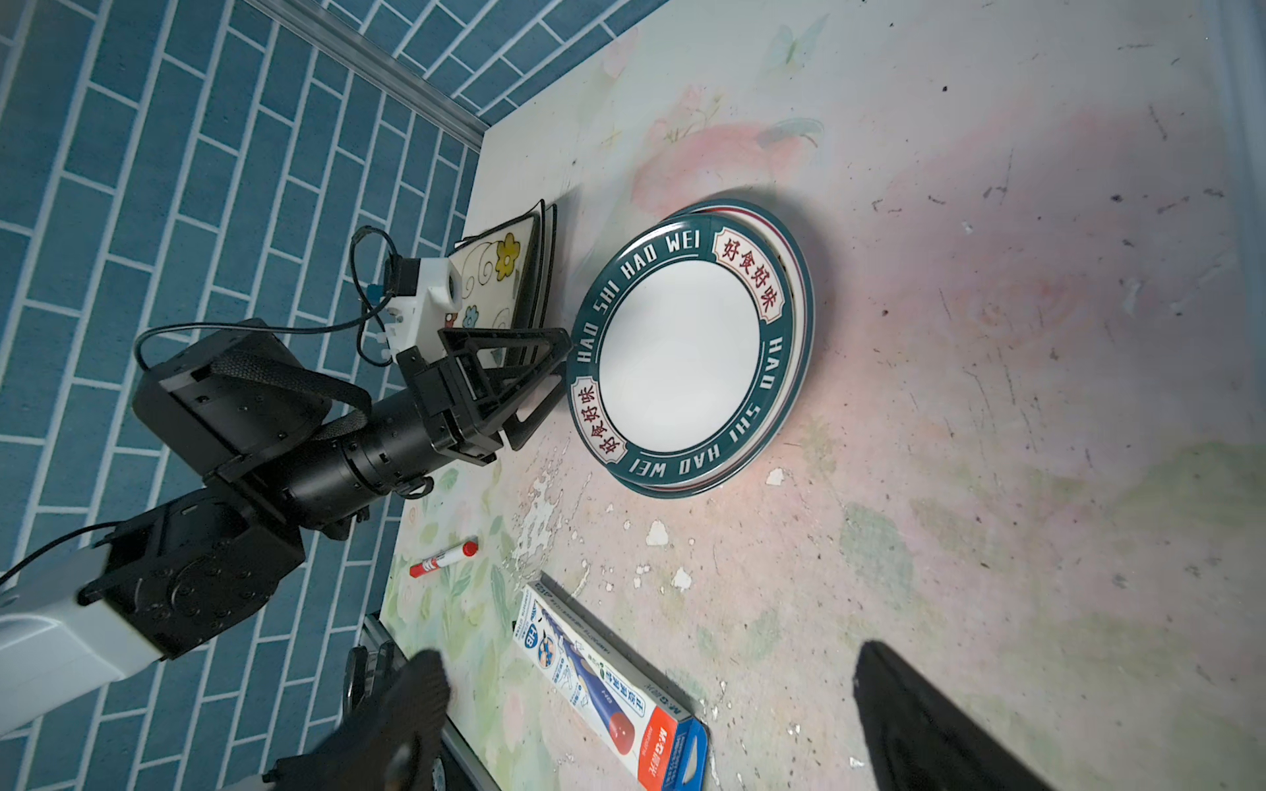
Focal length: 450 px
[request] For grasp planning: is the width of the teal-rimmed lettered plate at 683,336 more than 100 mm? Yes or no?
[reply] Yes.
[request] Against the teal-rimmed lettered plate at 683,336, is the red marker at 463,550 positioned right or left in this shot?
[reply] left
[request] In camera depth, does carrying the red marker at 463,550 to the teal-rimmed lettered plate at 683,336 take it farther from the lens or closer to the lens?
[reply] closer
